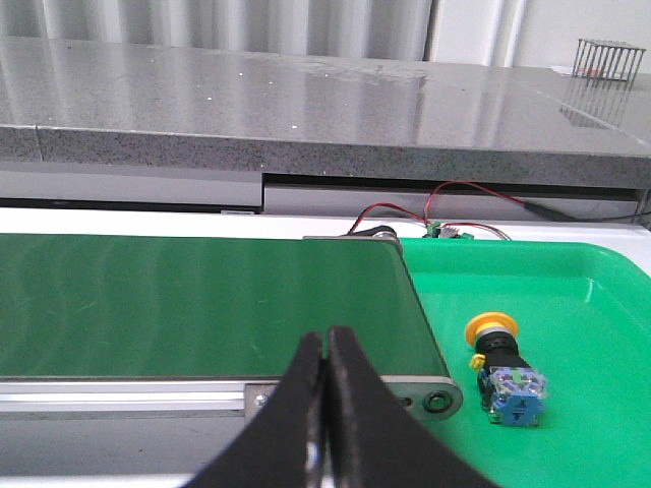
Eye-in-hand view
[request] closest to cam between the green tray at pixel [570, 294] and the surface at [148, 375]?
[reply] the surface at [148, 375]
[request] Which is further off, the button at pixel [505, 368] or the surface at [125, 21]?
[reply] the surface at [125, 21]
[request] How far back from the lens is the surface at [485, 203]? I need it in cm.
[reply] 59.2 cm
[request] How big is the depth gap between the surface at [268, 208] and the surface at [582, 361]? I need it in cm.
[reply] 19.9 cm
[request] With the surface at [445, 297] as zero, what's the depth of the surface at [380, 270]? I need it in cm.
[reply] -9.1 cm
